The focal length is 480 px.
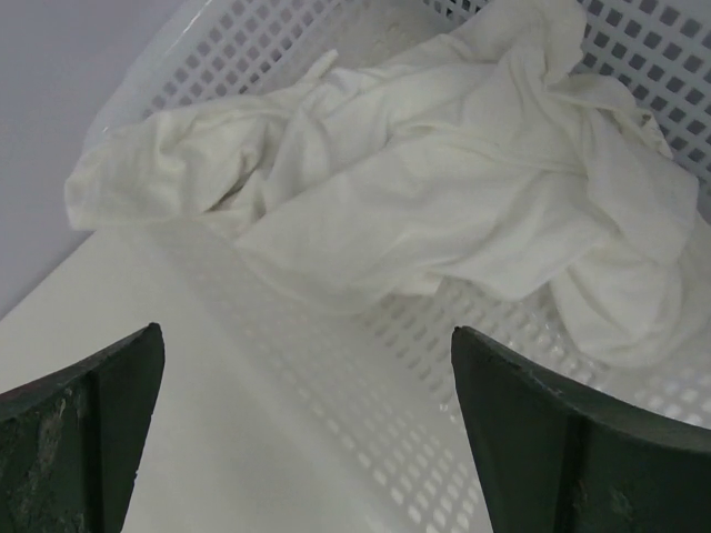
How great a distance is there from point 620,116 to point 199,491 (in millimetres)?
353

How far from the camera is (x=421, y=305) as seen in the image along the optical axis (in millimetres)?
312

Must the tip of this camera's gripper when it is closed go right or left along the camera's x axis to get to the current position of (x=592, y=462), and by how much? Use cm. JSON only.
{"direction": "right", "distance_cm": 5.2}

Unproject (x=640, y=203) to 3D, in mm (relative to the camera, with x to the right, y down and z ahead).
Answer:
(141, -31, 248)

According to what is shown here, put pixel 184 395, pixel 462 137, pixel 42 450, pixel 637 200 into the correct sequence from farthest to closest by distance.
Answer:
pixel 184 395
pixel 462 137
pixel 637 200
pixel 42 450

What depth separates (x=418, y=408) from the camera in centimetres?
30.3

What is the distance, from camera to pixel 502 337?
0.982 ft

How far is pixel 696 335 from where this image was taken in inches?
10.99

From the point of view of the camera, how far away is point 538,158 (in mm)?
277

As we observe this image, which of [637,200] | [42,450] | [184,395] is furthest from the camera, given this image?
[184,395]

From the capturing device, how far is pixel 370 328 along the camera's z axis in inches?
12.58

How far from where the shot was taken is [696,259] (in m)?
0.26

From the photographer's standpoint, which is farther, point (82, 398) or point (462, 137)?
point (462, 137)

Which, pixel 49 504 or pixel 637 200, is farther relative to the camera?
pixel 637 200

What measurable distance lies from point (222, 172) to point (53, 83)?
0.11 m

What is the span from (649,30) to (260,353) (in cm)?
24.3

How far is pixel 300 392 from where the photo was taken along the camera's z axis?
0.23 metres

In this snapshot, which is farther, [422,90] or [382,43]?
[382,43]

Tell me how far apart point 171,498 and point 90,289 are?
0.18 meters

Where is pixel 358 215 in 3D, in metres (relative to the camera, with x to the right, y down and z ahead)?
(0.001, -0.029, 0.273)

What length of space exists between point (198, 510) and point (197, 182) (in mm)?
228

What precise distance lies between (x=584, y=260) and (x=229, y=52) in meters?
0.25

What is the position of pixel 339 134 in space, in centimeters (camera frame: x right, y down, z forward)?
(-1.0, -7.7, 28.4)

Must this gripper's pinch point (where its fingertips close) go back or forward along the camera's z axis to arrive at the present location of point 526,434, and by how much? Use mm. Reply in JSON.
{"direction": "back", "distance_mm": 48}

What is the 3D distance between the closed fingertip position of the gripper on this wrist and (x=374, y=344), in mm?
174

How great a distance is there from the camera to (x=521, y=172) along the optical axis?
278mm

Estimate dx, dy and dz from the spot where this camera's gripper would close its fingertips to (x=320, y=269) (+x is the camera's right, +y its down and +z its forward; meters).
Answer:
(-0.005, -0.020, 0.130)
